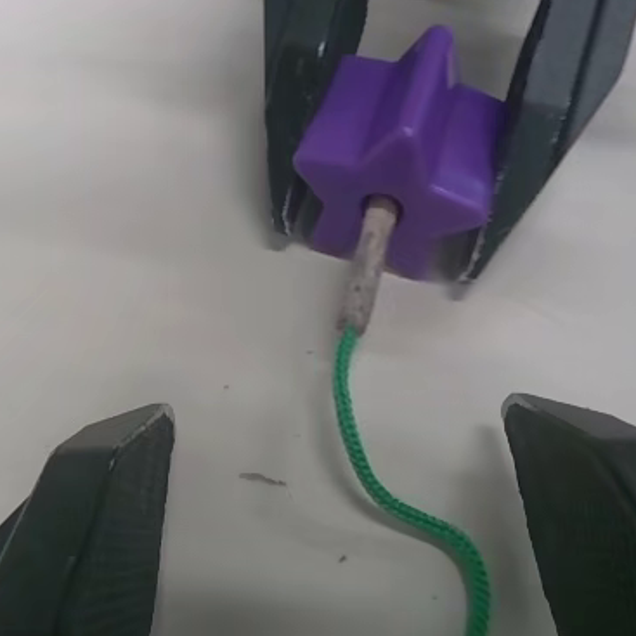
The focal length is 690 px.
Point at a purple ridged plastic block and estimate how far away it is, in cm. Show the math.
Position in the image: (401, 132)
Edge pixels: (315, 120), (493, 171)
Apparent size = √((493 − 315)² + (171 − 120)²) = 185 px
Real size ≈ 3.0 cm
Depth = focal length × real size ÷ apparent size = 690 × 3.0 ÷ 185 = 11.2 cm
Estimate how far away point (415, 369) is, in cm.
11.3
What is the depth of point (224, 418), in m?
0.107
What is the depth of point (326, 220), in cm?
11.8
